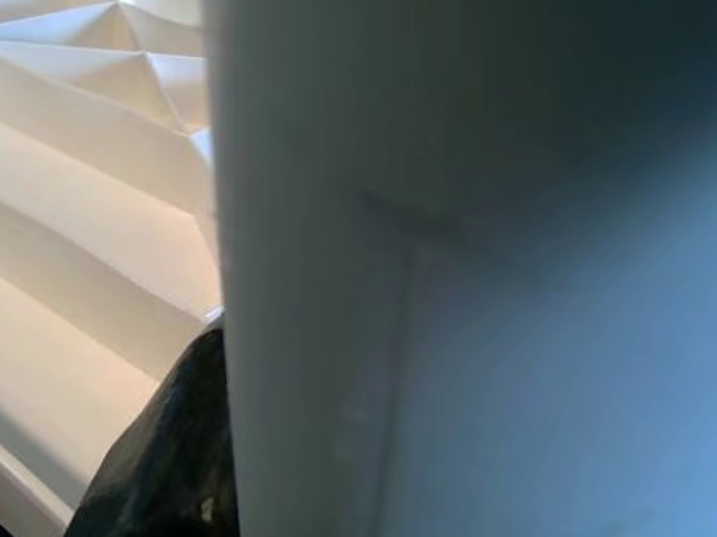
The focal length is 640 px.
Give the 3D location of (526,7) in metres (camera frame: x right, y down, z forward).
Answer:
(0.011, -0.017, 0.040)

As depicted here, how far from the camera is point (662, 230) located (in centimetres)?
4.6

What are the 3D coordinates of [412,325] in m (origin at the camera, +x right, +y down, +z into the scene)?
(0.004, 0.004, 0.049)

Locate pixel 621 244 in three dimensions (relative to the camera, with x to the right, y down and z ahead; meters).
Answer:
(0.019, -0.002, 0.047)

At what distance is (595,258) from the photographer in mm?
47

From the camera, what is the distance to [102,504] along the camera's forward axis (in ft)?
0.189

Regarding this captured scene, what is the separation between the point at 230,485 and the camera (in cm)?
6.0

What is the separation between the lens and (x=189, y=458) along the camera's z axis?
60 millimetres

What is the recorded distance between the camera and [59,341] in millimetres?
179

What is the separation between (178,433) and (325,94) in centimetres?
3.6

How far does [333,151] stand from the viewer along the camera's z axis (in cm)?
4.6

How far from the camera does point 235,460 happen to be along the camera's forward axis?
60 mm

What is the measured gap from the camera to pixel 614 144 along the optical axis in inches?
1.71

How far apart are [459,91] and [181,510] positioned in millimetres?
44

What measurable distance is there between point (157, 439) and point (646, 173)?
0.161ft
